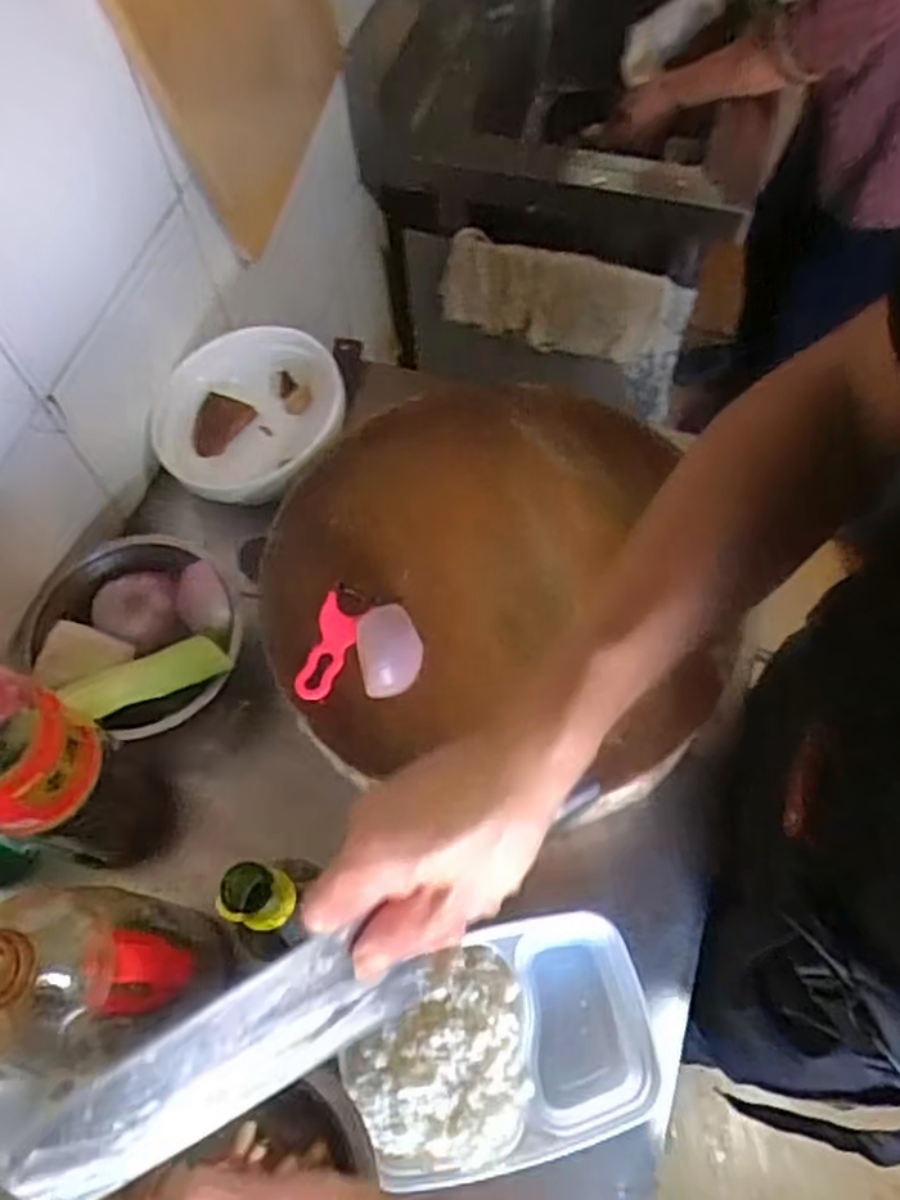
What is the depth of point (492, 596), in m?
0.682
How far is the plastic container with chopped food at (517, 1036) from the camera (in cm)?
60.8
